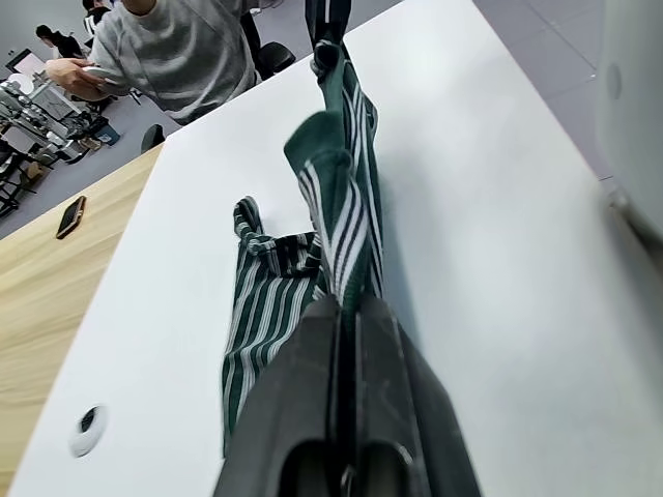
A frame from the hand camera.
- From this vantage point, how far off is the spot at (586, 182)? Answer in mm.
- 261 millimetres
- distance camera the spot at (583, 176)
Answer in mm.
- 265 millimetres
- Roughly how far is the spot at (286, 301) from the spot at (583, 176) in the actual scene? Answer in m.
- 0.287 metres
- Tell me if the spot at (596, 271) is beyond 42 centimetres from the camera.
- No
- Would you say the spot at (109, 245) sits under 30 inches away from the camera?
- Yes
